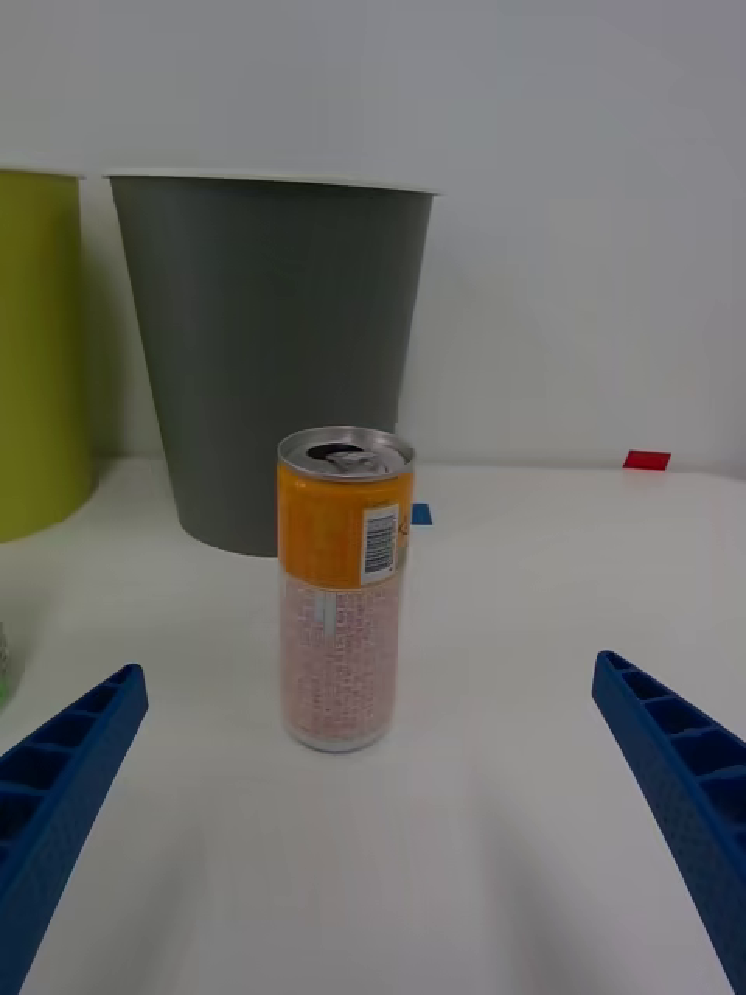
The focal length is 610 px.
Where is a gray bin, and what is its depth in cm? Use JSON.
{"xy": [244, 319], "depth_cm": 33.2}
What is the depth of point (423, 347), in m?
0.530
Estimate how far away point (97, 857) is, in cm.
21.7
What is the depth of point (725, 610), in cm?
38.1
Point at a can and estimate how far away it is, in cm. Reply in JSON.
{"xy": [342, 513], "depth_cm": 21.1}
